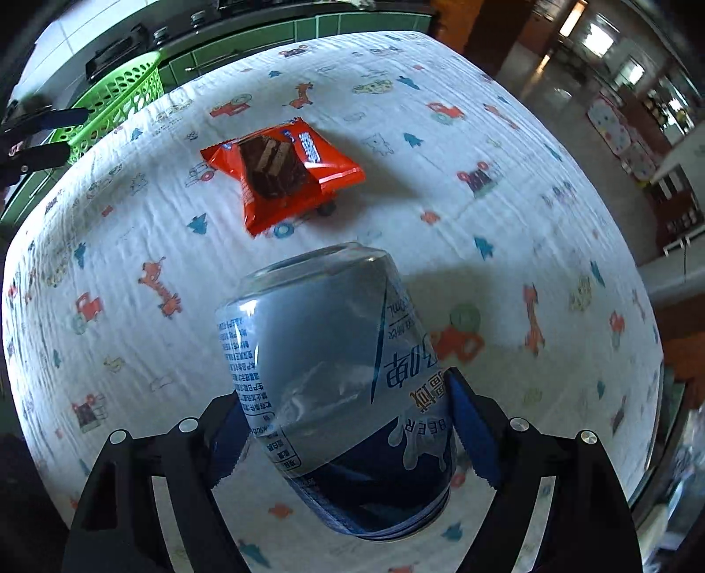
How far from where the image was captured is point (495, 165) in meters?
0.201

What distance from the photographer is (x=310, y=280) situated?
78 millimetres

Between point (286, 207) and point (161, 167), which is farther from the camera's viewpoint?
point (161, 167)

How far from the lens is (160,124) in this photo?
0.627 ft

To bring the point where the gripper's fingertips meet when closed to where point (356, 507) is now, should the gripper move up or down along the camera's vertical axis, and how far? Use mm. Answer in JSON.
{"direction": "down", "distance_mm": 31}

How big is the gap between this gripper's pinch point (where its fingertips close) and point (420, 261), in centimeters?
8.6

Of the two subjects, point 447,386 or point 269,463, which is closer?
point 447,386

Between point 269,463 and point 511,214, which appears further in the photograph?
point 511,214

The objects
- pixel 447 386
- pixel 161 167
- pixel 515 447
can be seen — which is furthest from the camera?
pixel 161 167

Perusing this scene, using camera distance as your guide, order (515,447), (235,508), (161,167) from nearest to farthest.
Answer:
(515,447) → (235,508) → (161,167)

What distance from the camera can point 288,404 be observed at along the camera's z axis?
7.3cm

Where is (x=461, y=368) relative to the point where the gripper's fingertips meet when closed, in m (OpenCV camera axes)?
(0.068, 0.006, 0.028)

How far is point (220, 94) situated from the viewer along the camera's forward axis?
0.667ft

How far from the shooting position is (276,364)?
0.073 metres

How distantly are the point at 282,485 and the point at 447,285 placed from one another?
0.164 metres

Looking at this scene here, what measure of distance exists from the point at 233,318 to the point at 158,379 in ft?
0.399

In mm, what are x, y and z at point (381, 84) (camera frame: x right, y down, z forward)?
(31, -227, 218)

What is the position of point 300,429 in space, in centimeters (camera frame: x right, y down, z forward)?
(-1.5, 3.8, 7.3)

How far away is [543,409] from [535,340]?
0.179ft

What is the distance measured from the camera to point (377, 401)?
8.0 cm

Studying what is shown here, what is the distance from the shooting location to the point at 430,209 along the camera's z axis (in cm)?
18.2

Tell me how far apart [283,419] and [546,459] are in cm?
8.0

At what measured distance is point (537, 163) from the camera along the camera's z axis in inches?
8.33

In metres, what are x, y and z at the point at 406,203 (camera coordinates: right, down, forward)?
(0.039, -0.068, 0.181)

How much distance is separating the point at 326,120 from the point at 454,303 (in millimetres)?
183

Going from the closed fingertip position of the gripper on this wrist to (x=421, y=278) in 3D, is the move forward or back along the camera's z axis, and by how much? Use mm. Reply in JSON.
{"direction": "forward", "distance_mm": 39}

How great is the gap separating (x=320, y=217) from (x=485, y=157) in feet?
0.539
